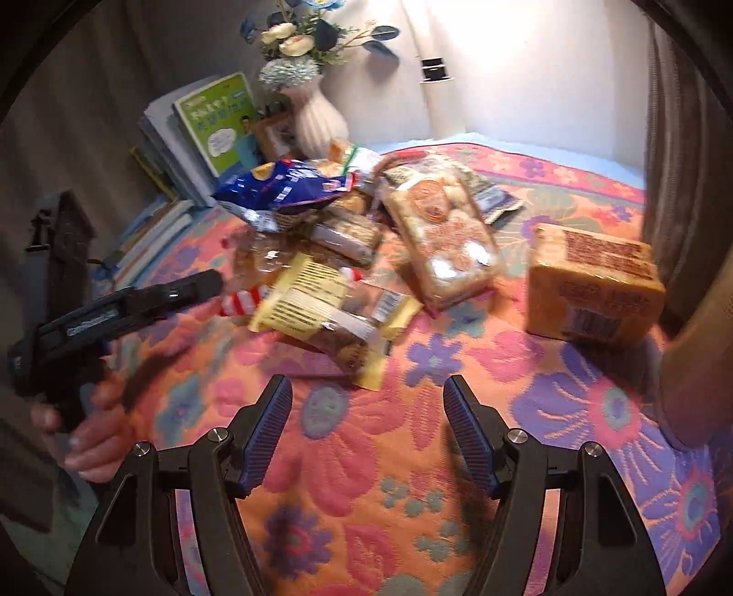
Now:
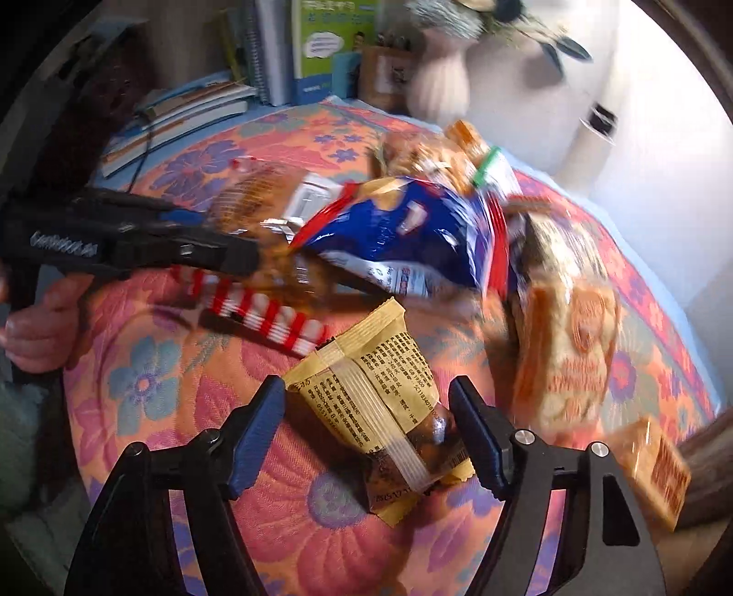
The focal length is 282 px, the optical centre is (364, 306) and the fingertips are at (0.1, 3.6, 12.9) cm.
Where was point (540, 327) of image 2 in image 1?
[400, 227]
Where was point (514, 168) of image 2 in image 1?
[383, 151]
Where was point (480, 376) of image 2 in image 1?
[398, 288]
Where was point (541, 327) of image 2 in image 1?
[400, 226]
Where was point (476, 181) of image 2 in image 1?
[341, 175]
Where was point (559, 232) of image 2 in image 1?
[412, 168]
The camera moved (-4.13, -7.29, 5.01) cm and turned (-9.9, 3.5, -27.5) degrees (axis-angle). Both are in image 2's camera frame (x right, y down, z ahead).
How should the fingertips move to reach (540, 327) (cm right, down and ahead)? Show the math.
In image 1: (400, 227)
Lens distortion: noticeable, but triangulation still works here
With the camera's turn undone = (400, 227) rotated by (9.9, -3.5, 27.5) degrees = (431, 198)
Shift in y = 198 - 327 = -129 px
Pixels from centre = 198 - 306 = -108 px
Depth = (focal length * move down - pixels from centre * move ahead) / shift = (282 * (-7.29) - (-108) * 5.01) / (-129) = (-2055.78 - (-541.08)) / (-129) = -1514.7 / (-129) = 11.7 cm
Right of the camera ~ 8.5 cm
Down from the camera ~ 1.0 cm
Offset = (right, down, depth) - fingertips = (8.5, 1.0, 11.7) - (0.1, 3.6, 12.9) = (8.4, -2.6, -1.2) cm
Between the fingers? no
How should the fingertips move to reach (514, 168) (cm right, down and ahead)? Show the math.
In image 1: (383, 151)
Lens distortion: too large to triangulate
Estimated depth ~ 24.4 cm
Right of the camera ~ 16.1 cm
Down from the camera ~ -14.8 cm
Offset = (right, down, depth) - fingertips = (16.1, -14.8, 24.4) - (0.1, 3.6, 12.9) = (16.0, -18.4, 11.5) cm
Between the fingers? no
